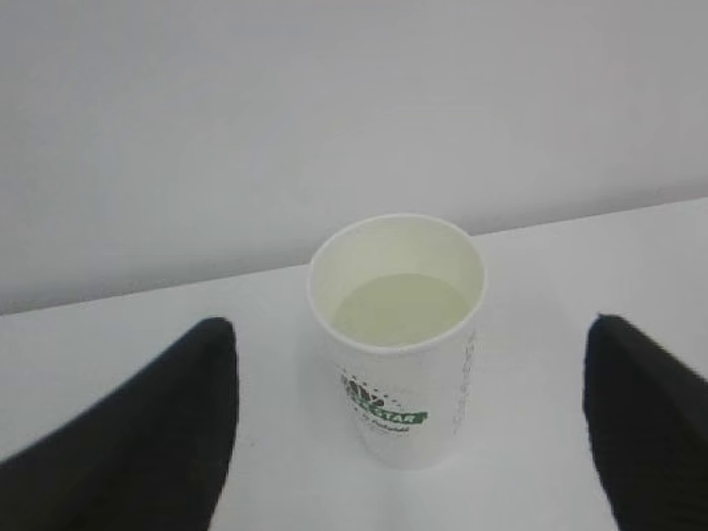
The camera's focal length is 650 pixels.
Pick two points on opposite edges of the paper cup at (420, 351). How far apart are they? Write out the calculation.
Real span ≈ 13.0 cm
Endpoints: (373, 218), (454, 447)
Span in the image = √((454 − 373)² + (447 − 218)²) = 243 px
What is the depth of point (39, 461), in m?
0.07
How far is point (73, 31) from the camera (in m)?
0.36
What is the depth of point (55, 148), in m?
0.40
